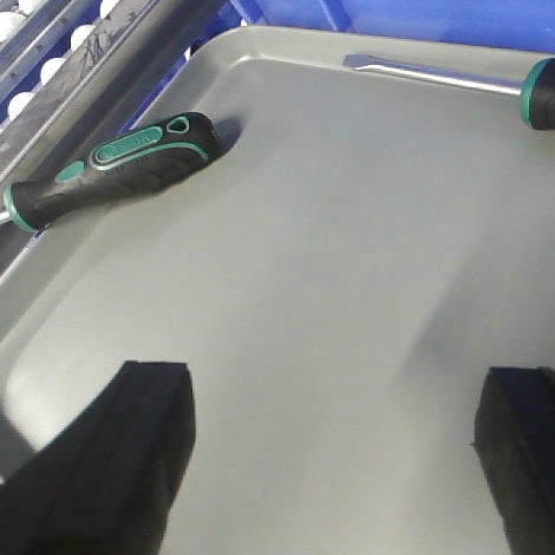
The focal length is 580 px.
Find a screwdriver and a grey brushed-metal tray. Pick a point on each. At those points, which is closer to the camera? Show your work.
Screwdriver: pixel (155, 156), depth ≈ 27.9 cm
Grey brushed-metal tray: pixel (385, 242), depth ≈ 23.4 cm
Comparison: 23.4 < 27.9
Closer to the camera: grey brushed-metal tray
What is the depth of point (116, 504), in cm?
7.4
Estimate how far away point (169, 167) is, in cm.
28.5
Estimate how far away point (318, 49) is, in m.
0.307
